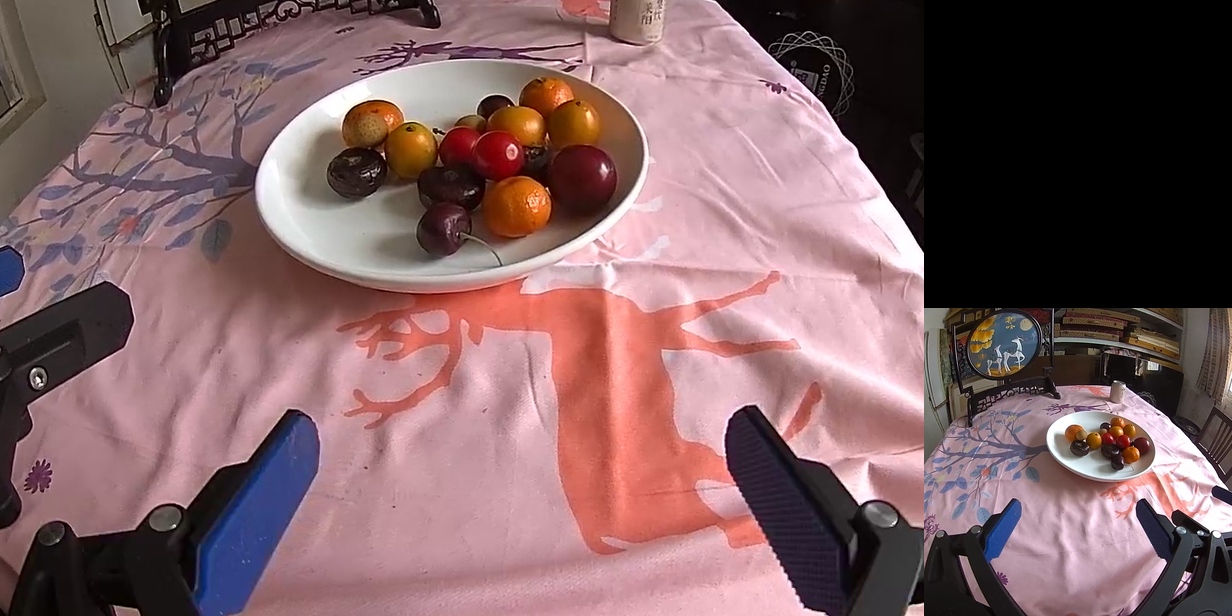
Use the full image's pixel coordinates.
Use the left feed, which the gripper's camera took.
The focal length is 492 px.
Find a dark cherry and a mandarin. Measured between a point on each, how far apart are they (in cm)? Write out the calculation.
Dark cherry: at (443, 229), depth ≈ 25.2 cm
Mandarin: at (517, 205), depth ≈ 25.8 cm
Gap across the image ≈ 4.0 cm
Depth gap = 25.8 − 25.2 = 0.6 cm
Total distance = √(gap across the image² + depth gap²) = √(4.0² + 0.6²) = 4.0 cm
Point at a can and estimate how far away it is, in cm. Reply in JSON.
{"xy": [638, 2], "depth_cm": 47.6}
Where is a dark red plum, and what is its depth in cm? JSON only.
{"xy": [582, 176], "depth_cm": 26.9}
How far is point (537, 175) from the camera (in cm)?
29.1
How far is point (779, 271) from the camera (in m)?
0.264
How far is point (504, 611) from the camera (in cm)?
14.5
